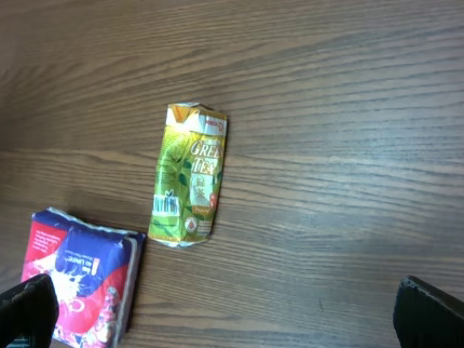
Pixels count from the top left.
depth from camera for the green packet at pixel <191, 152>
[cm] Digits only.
33.6
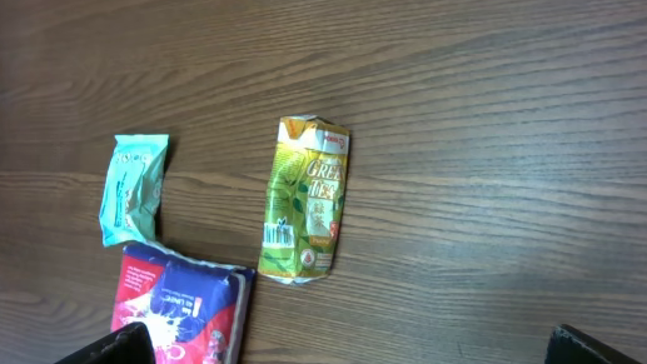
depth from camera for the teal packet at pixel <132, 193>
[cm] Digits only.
42.6
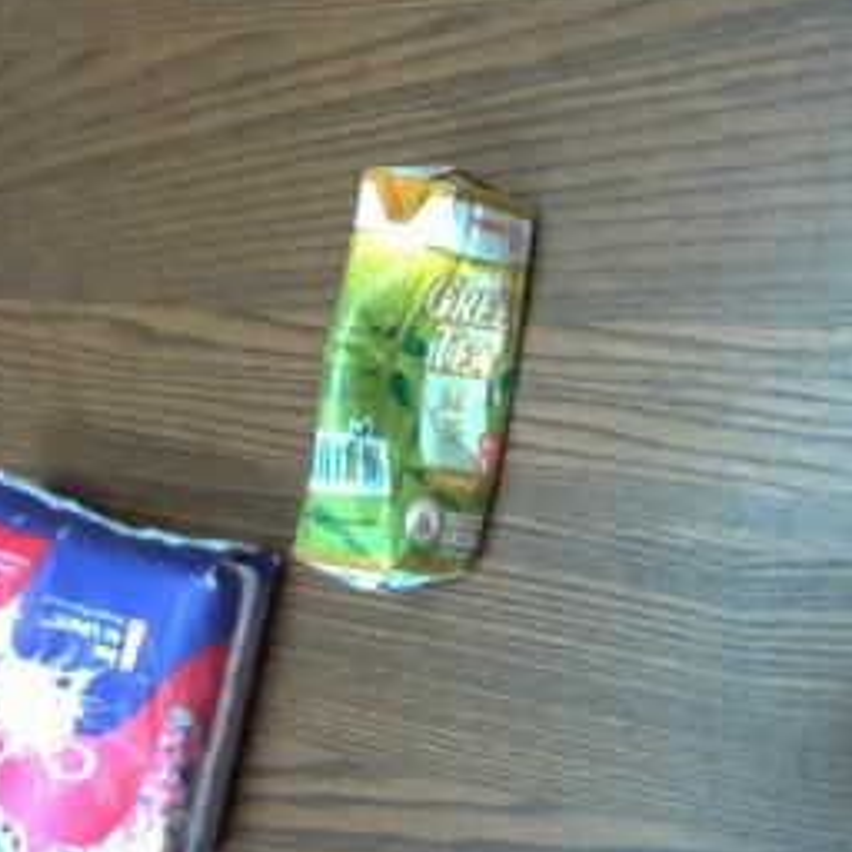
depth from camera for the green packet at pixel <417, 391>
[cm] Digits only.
35.6
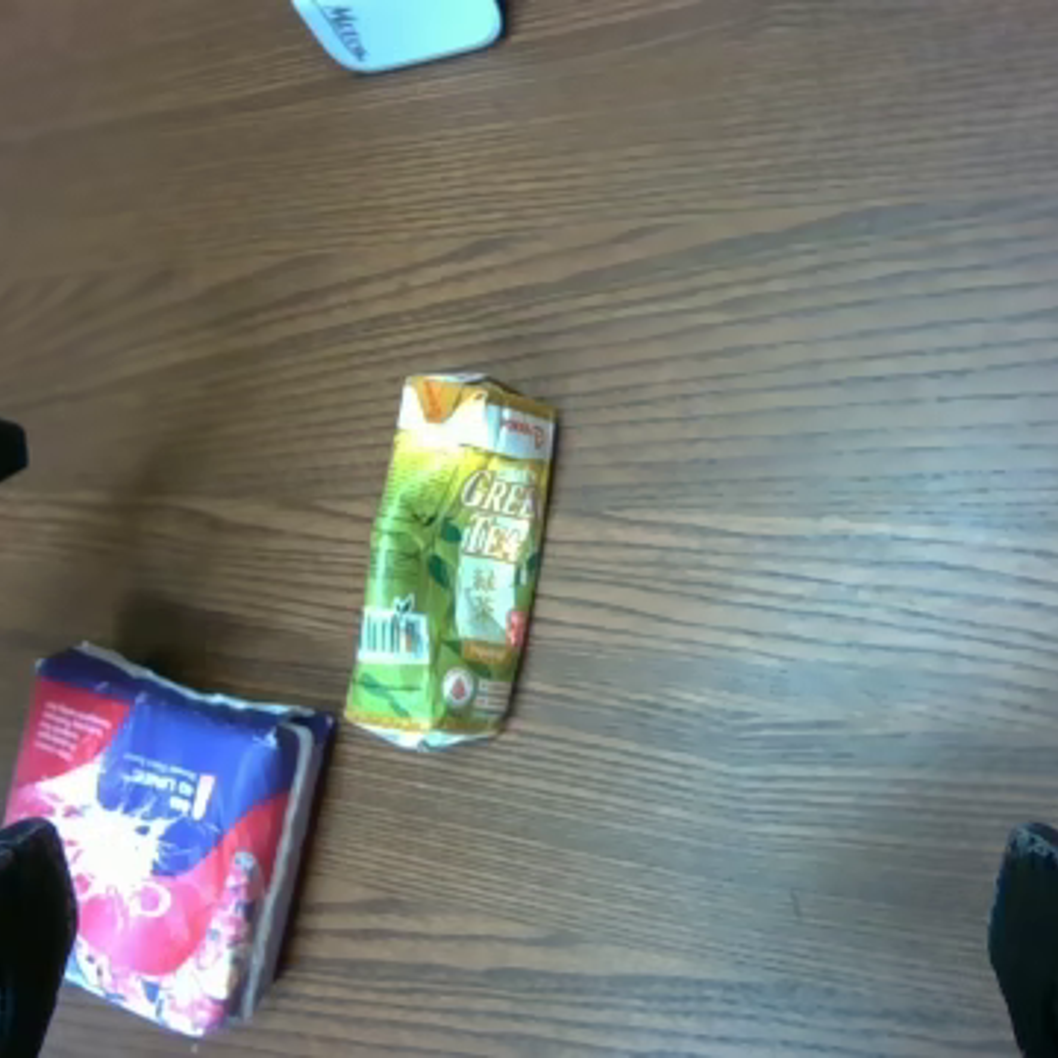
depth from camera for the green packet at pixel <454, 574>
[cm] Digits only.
35.5
